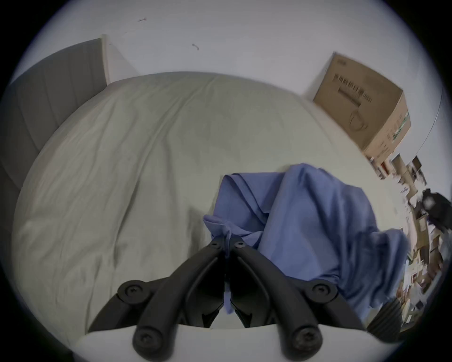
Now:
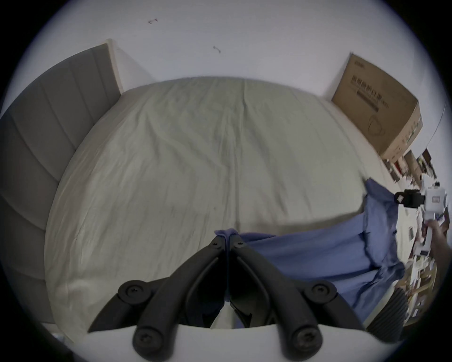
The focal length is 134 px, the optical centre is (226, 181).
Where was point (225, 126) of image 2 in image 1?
[178, 101]
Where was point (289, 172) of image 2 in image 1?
[229, 134]
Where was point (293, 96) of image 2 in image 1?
[266, 90]
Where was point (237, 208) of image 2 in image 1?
[155, 155]
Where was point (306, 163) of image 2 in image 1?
[255, 130]
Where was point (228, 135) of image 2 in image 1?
[176, 106]
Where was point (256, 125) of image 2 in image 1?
[209, 101]
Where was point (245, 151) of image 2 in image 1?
[187, 116]
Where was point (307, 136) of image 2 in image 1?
[266, 113]
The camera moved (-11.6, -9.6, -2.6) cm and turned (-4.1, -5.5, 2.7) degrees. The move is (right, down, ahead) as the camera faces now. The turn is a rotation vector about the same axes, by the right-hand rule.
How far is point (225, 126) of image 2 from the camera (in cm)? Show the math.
In image 1: (178, 101)
Lens distortion: too large to triangulate
Depth by eye ≈ 34.2 cm
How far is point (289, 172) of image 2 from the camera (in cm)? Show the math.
In image 1: (229, 134)
Lens distortion: too large to triangulate
Depth by eye ≈ 27.8 cm
